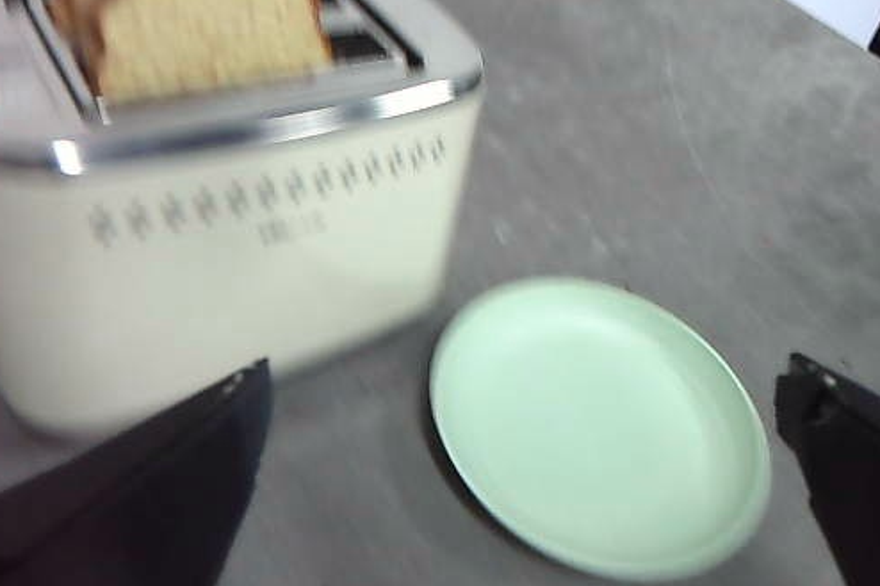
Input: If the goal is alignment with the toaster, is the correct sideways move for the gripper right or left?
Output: left
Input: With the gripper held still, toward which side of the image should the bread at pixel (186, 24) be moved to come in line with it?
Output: right
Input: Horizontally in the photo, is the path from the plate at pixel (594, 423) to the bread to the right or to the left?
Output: left
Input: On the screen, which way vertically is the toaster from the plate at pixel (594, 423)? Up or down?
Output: up
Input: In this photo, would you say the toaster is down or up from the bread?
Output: down
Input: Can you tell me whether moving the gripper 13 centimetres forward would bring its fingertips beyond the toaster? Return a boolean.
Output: false
